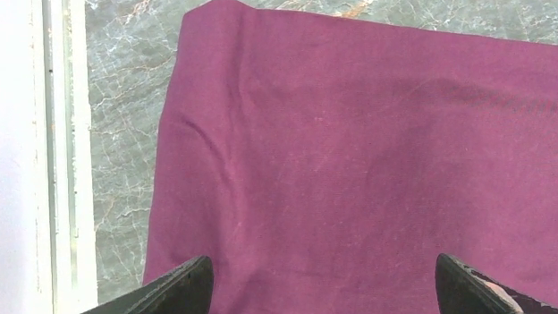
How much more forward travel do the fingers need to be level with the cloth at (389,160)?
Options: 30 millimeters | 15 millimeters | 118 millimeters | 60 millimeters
118 millimeters
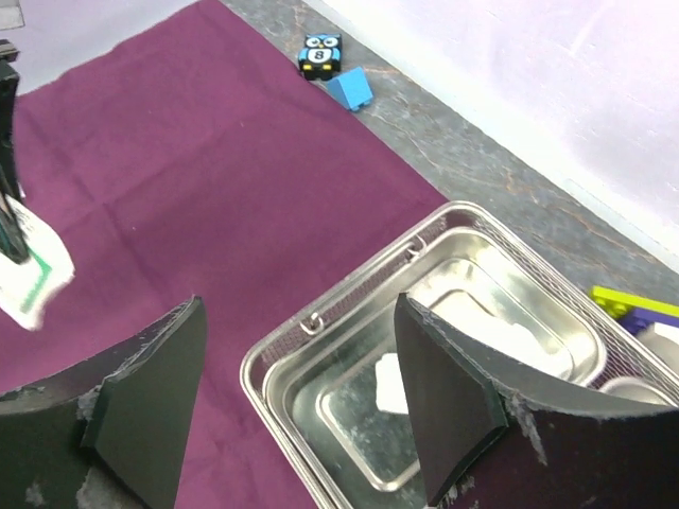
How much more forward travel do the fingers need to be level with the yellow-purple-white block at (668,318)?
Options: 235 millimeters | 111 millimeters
111 millimeters
